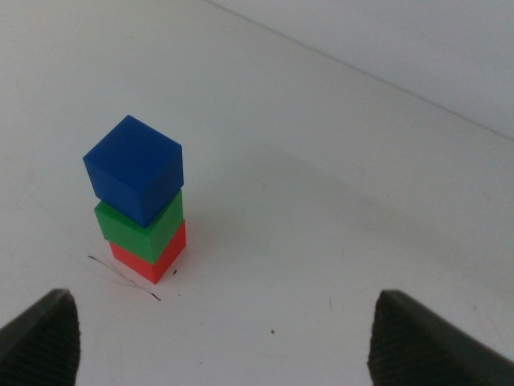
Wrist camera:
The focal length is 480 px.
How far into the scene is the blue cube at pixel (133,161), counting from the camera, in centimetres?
In this image, the depth of the blue cube at pixel (133,161) is roughly 34.4 cm.
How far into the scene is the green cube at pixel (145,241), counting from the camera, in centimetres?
In this image, the depth of the green cube at pixel (145,241) is roughly 38.2 cm.
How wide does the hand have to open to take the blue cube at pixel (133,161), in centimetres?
The blue cube at pixel (133,161) is roughly 7.2 cm across.
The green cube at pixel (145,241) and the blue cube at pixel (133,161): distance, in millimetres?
Between the green cube at pixel (145,241) and the blue cube at pixel (133,161), the distance is 72 mm.
